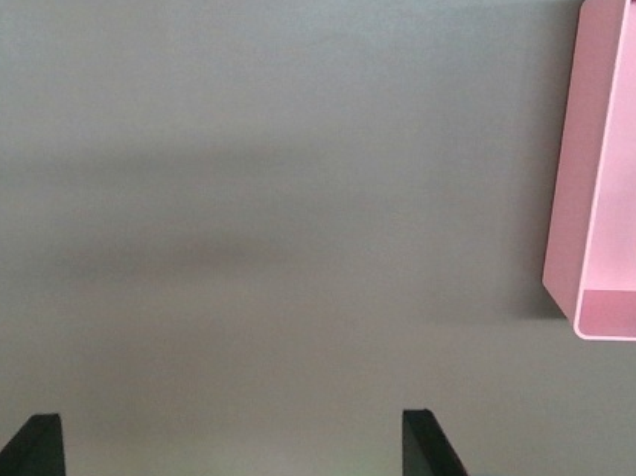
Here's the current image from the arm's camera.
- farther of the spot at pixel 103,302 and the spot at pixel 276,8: spot at pixel 103,302
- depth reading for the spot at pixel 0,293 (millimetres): 645
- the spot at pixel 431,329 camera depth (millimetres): 664
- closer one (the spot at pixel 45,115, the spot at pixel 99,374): spot at pixel 45,115
